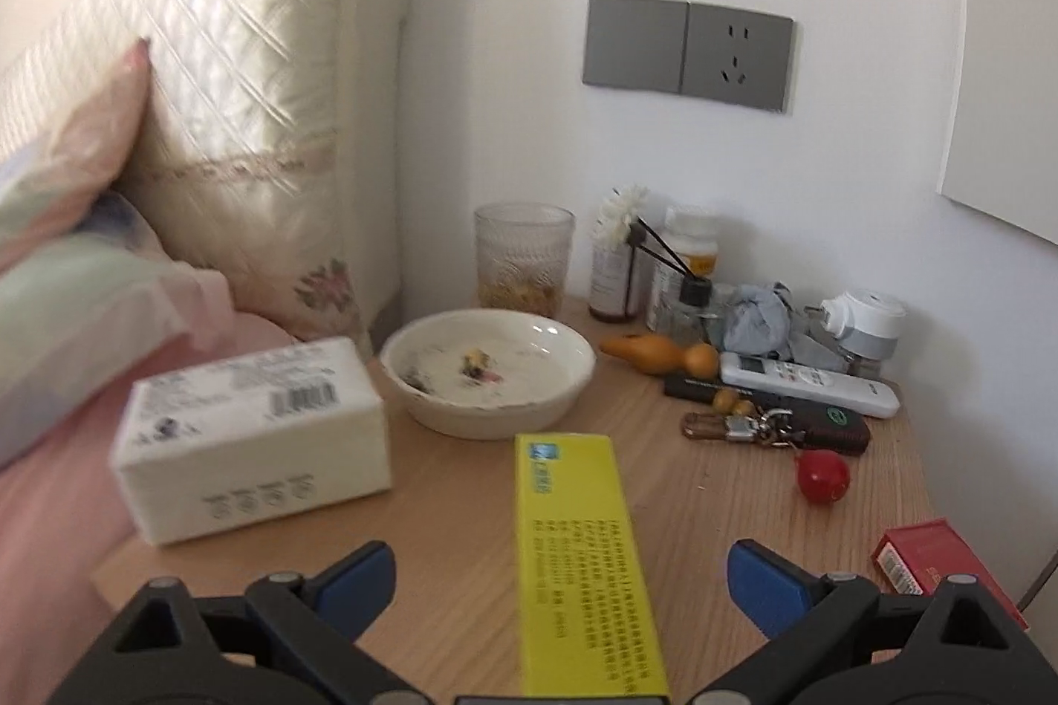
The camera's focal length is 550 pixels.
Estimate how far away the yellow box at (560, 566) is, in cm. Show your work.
Real span ≈ 4.1 cm
Edge pixels: (517, 569), (639, 562)
Apparent span = √((639 − 517)² + (569 − 562)²) = 122 px
Depth = focal length × real span ÷ apparent span = 550 × 4.1 ÷ 122 = 18.5 cm
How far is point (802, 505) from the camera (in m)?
0.291
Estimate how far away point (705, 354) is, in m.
0.388
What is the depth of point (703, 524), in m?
0.276
